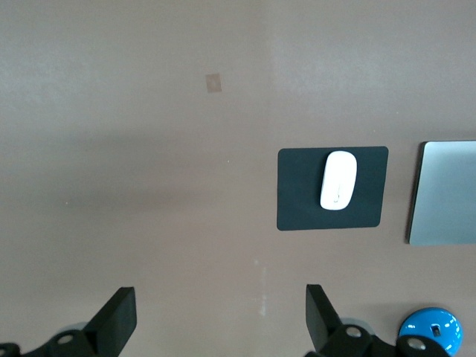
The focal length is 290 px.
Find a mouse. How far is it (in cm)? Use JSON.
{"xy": [338, 180], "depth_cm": 52.6}
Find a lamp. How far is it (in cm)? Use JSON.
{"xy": [431, 332], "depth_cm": 62.1}
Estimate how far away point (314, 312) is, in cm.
13.1
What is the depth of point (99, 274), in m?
0.574
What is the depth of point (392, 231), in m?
0.580
